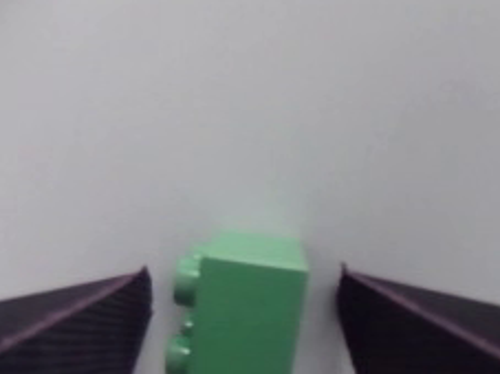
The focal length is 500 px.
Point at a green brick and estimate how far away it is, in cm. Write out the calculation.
Pixel: (243, 276)
Edges: (189, 316), (296, 334)
Size in pixels = sqrt((296 - 189)**2 + (334 - 316)**2) = 109 px
True size ~ 1.9 cm
Depth = focal length * true size / size in pixels = 500 * 1.9 / 109 = 8.7 cm
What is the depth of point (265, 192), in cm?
11.5
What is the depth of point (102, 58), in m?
0.118
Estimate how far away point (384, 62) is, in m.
0.114
